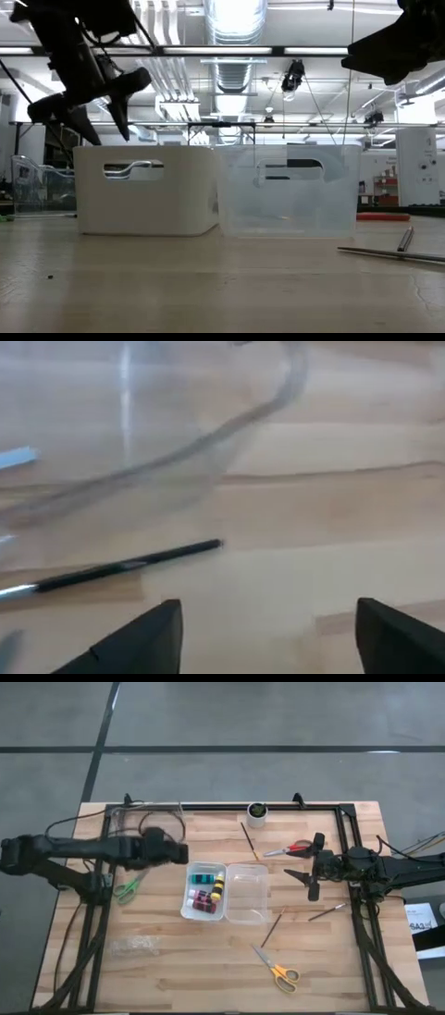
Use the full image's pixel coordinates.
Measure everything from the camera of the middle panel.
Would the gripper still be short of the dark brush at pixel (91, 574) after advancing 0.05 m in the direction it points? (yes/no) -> yes
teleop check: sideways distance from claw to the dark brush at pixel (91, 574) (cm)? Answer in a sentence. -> The off-center distance of the dark brush at pixel (91, 574) from the gripper centerline is 8.7 cm left.
